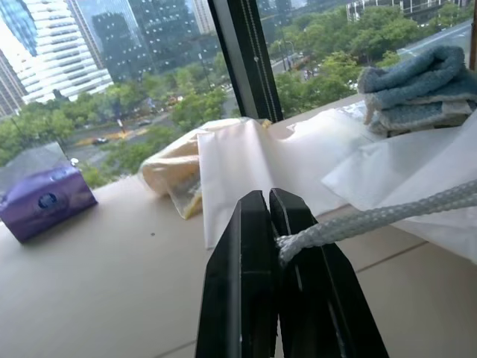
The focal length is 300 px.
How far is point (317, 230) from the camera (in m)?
0.07
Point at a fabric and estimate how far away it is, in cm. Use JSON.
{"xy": [429, 89], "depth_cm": 34.1}
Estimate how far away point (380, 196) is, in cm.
27.5
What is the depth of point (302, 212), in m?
0.07
